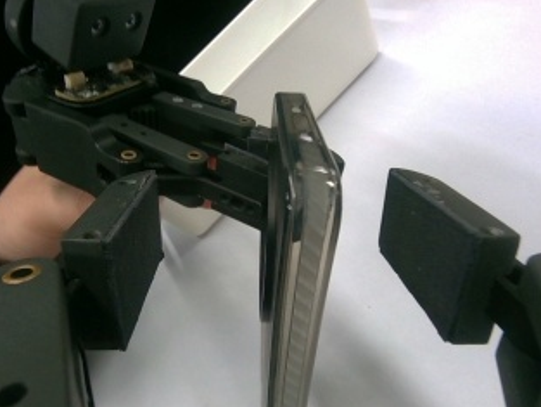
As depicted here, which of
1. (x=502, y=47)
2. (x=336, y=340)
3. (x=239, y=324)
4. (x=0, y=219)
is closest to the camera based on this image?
(x=0, y=219)

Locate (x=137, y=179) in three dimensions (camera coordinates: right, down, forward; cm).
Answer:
(-3.6, -0.6, 9.8)

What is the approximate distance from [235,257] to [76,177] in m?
0.180

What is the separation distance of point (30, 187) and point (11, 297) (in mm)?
155

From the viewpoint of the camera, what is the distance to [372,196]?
286 mm

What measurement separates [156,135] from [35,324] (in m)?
0.108

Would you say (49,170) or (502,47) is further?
(502,47)

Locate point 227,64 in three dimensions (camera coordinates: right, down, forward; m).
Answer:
(-0.045, -0.141, 0.382)

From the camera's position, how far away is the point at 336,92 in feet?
1.202

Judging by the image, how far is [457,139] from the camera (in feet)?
0.912

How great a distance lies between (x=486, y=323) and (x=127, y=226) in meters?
0.079

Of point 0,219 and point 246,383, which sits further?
point 246,383

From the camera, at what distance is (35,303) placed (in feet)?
0.202

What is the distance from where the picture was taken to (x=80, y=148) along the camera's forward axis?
0.490ft

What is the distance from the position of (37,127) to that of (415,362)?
221 millimetres

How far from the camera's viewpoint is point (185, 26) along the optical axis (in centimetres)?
61.7

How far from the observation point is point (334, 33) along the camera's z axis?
33.2 cm

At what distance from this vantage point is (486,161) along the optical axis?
25.5 cm

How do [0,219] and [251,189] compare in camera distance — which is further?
[0,219]

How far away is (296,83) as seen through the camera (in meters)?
0.332

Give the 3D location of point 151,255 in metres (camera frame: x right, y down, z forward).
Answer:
(-0.031, 0.014, 0.096)

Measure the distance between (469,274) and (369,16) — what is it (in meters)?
0.332

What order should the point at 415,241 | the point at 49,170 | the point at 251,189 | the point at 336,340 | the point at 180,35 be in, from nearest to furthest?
1. the point at 415,241
2. the point at 251,189
3. the point at 49,170
4. the point at 336,340
5. the point at 180,35
